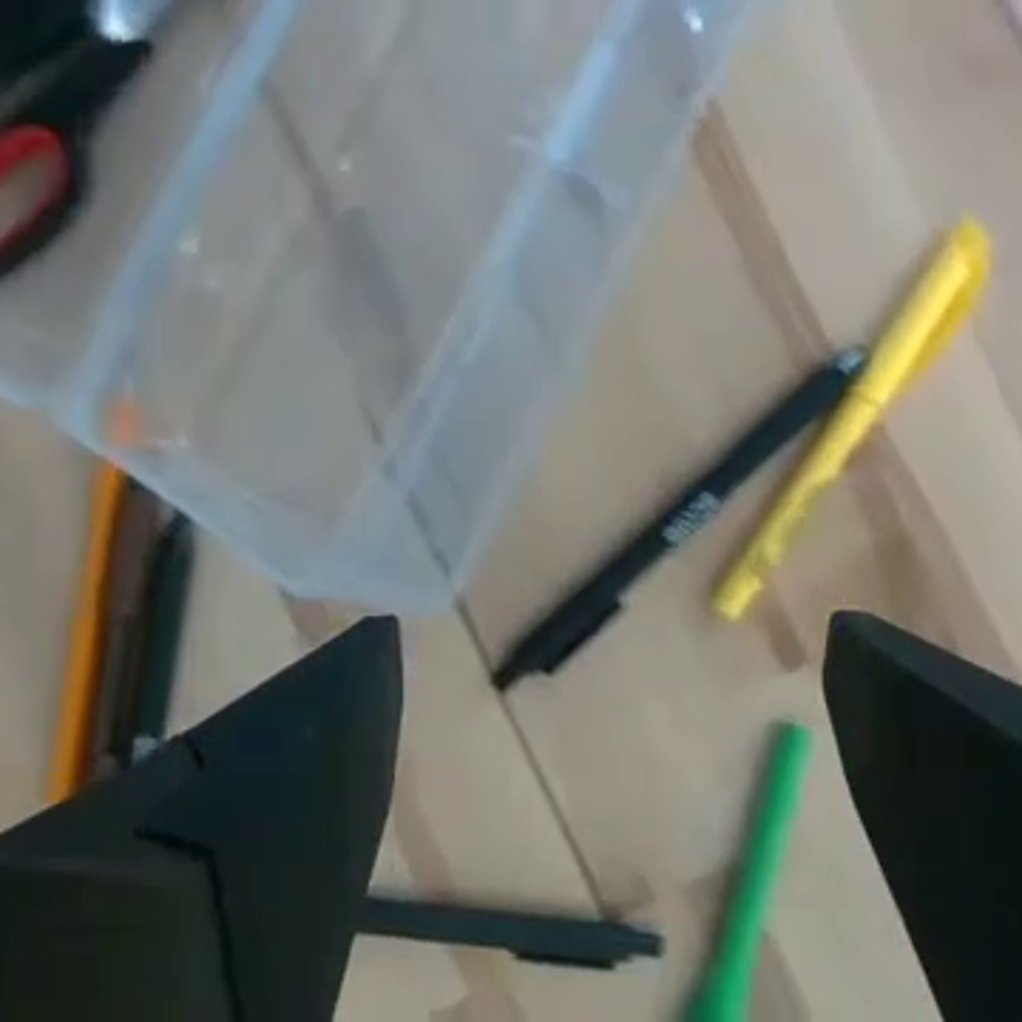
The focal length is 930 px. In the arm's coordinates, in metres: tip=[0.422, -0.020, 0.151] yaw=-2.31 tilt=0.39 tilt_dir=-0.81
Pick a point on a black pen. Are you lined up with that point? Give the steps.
Black pen: pixel (569, 625)
Where the gripper would land: (567, 588)
Error right in the picture ~ 0.000 m
Error up in the picture ~ -0.011 m
Picture right, in the arm's axes = (cos(yaw), sin(yaw)) = (cos(-2.31), sin(-2.31)) = (-0.674, -0.739)
Picture up, in the arm's axes = (-sin(yaw), cos(yaw)) = (0.739, -0.674)
Move = error right * picture right + error up * picture up = 0.000 * (-0.674, -0.739) + (-0.011) * (0.739, -0.674) = (-0.008, 0.007) m
New position = tip + move = (0.422, -0.020) + (-0.008, 0.007) = (0.414, -0.013) m
Distance to move = sqrt((-0.008)**2 + 0.007**2) = 0.011 m
Lined up (within 0.02 m)? 0.011 < 0.02, so yes
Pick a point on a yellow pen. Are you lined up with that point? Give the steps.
Yellow pen: pixel (946, 293)
Where the gripper would land: (567, 588)
Error right in the picture ~ 0.112 m
Error up in the picture ~ 0.087 m
Picture right, in the arm's axes = (cos(yaw), sin(yaw)) = (cos(-2.31), sin(-2.31)) = (-0.674, -0.739)
Picture up, in the arm's axes = (-sin(yaw), cos(yaw)) = (0.739, -0.674)
Move = error right * picture right + error up * picture up = 0.112 * (-0.674, -0.739) + 0.087 * (0.739, -0.674) = (-0.011, -0.141) m
New position = tip + move = (0.422, -0.020) + (-0.011, -0.141) = (0.411, -0.161) m
Distance to move = sqrt((-0.011)**2 + (-0.141)**2) = 0.141 m
Lined up (within 0.02 m)? 0.141 >= 0.02, so no
